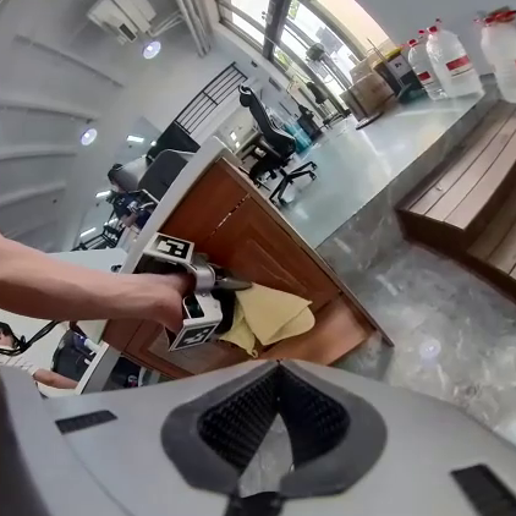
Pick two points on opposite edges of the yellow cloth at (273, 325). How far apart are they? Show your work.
Real span ≈ 13.5 cm
Edges: (234, 311), (298, 334)
Span in the image = √((298 - 234)² + (334 - 311)²) = 68 px
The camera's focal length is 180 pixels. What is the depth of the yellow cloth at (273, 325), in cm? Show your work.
Depth = focal length · real span / span in the image = 180 · 13.5 / 68 = 35.7 cm
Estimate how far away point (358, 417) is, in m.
0.052
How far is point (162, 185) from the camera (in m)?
0.816
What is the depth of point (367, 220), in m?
0.753
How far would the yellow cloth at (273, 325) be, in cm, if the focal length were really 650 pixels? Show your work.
Depth = focal length · real span / span in the image = 650 · 13.5 / 68 = 129.0 cm
